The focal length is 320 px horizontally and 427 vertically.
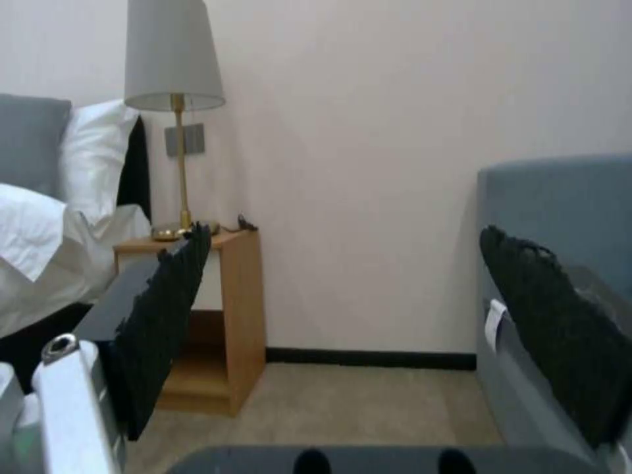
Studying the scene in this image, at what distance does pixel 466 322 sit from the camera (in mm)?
1195

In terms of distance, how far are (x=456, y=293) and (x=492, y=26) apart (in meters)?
0.707

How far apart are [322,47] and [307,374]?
0.945m

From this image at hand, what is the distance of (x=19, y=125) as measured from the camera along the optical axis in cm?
105.9

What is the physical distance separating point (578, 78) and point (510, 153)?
10.23 inches

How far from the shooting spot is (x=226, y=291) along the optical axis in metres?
1.021

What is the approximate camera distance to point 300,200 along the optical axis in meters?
1.279

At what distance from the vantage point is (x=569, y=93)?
1.063 m

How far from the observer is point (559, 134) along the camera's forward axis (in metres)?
1.079

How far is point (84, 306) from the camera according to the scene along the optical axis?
3.227ft

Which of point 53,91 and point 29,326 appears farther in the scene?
point 53,91

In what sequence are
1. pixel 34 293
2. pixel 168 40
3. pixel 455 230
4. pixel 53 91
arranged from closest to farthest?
pixel 34 293
pixel 168 40
pixel 455 230
pixel 53 91

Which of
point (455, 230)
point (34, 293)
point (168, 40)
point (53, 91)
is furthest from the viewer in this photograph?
point (53, 91)

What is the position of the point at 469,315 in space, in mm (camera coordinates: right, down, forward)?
(568, 221, 1190)

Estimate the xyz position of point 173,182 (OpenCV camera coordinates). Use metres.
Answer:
(-0.613, -0.172, 1.369)

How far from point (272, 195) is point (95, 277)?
2.104ft

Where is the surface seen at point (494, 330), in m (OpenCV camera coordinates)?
(0.452, 0.180, 0.813)

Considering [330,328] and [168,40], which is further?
[330,328]

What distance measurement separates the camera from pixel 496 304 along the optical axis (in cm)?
84.8

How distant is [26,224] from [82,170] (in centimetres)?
40.6

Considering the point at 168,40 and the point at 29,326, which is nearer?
the point at 29,326

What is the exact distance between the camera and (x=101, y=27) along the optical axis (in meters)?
1.364

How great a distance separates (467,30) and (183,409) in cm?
138.1
